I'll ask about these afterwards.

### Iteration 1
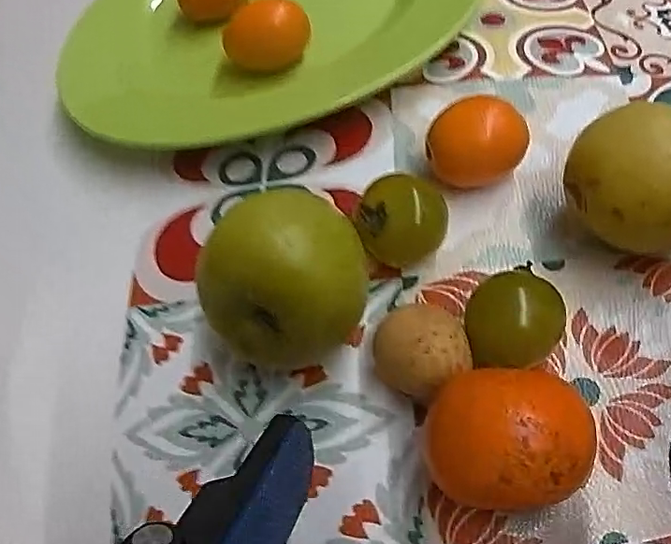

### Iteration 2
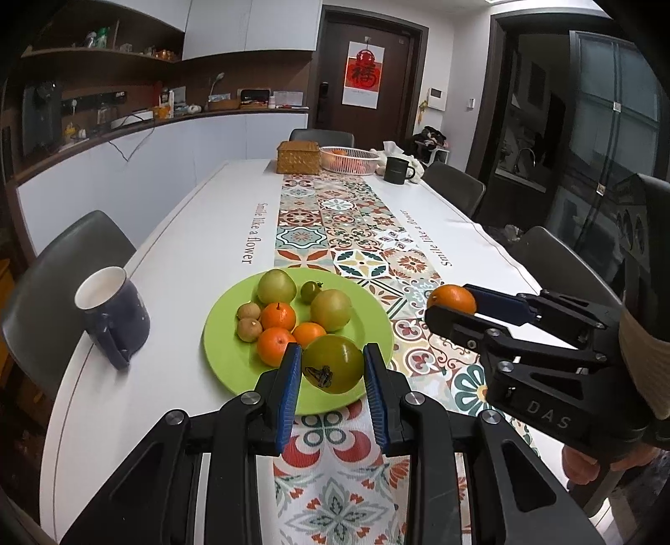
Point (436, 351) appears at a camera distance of thirty centimetres.
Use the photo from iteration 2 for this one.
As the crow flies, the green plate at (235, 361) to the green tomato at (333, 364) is eighteen centimetres.
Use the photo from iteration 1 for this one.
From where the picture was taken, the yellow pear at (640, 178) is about fourteen centimetres away.
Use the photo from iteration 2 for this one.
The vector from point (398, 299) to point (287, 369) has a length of thirty centimetres.
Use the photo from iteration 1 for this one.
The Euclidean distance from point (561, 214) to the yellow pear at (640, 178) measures four centimetres.
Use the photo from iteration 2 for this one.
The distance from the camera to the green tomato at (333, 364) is eleven centimetres.
